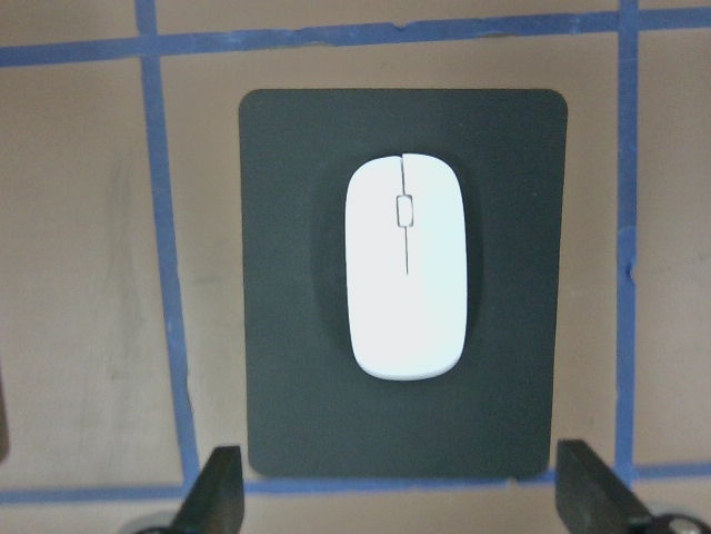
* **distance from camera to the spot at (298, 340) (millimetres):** 275
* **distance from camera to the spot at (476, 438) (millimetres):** 281
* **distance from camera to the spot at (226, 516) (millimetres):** 128
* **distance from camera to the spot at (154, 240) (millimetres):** 268
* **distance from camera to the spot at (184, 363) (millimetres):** 277
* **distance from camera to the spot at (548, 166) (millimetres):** 261
